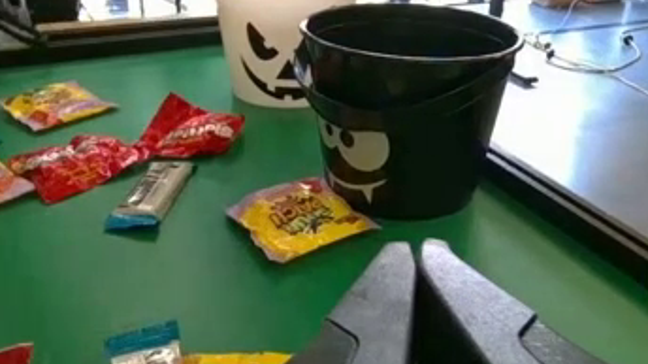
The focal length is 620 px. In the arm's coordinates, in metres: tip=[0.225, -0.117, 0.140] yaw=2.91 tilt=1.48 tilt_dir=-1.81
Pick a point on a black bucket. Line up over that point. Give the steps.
Black bucket: pixel (407, 106)
Where the gripper would land: below the image
Gap right in the image ≈ 0.019 m
Gap up in the image ≈ 0.246 m
Image right, in the arm's axes = (cos(yaw), sin(yaw)) = (cos(2.91), sin(2.91)) = (-0.973, 0.230)
Image up, in the arm's axes = (-sin(yaw), cos(yaw)) = (-0.230, -0.973)
Move = gap right · image right + gap up · image up = 0.019 · (-0.973, 0.230) + 0.246 · (-0.230, -0.973) = (-0.075, -0.235) m
Goal = tip + move = (0.225, -0.117) + (-0.075, -0.235) = (0.150, -0.352) m
Length of the move = √((-0.075)² + (-0.235)²) = 0.247 m
Lined up before the move (within 0.02 m)? 0.247 ≥ 0.02, so no
